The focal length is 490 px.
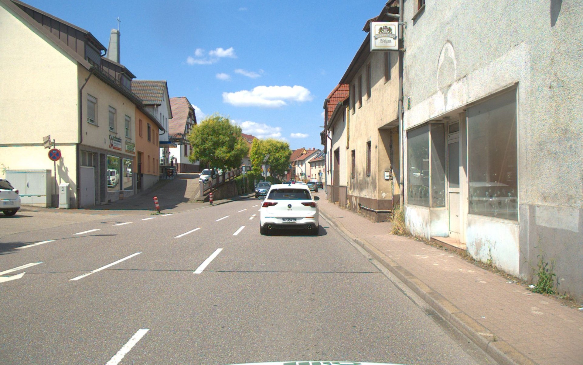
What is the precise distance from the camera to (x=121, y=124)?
109 ft

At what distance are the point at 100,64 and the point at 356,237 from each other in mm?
21418

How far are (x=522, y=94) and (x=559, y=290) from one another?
2543 millimetres

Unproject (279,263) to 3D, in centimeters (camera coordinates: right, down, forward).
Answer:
(-31, 148, 904)

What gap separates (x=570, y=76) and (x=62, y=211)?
895 inches

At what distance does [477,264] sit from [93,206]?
81.3 ft

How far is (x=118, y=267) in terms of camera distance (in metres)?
8.48

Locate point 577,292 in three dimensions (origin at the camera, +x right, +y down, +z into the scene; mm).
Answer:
(3144, 1197, 5477)

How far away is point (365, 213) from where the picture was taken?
1920 cm

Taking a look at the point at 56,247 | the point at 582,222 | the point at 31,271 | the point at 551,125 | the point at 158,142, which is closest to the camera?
the point at 582,222

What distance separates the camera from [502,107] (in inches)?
308

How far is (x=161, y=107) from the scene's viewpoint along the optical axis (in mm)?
55948

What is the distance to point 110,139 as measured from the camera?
3042 centimetres

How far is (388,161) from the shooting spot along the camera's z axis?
16.7 meters

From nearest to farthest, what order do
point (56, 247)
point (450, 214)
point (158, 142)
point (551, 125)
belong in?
point (551, 125) < point (450, 214) < point (56, 247) < point (158, 142)

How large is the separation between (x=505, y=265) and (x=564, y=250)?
61.2 inches

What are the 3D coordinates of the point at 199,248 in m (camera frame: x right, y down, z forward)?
(-2.18, 1.49, 11.02)

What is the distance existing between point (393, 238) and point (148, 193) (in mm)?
30425

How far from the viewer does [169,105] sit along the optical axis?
196ft

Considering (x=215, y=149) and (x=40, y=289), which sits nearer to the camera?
(x=40, y=289)

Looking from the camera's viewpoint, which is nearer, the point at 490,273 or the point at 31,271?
the point at 490,273

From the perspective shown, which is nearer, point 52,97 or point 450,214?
point 450,214

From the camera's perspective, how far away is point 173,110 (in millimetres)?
71552
